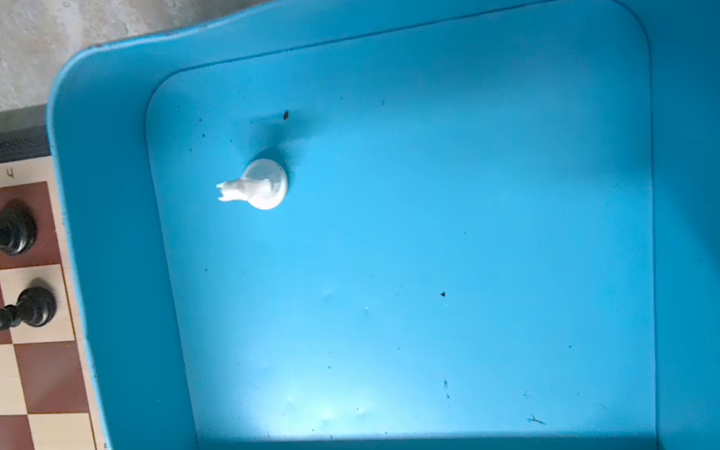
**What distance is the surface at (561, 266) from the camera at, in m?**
0.181 meters

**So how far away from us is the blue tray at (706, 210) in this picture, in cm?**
14.6 centimeters

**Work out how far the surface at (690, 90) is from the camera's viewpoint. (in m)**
0.150 meters

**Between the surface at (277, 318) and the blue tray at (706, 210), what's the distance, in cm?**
14.4 centimeters

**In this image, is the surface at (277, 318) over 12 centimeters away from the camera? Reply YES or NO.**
YES

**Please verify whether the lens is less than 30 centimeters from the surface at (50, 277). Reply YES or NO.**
YES

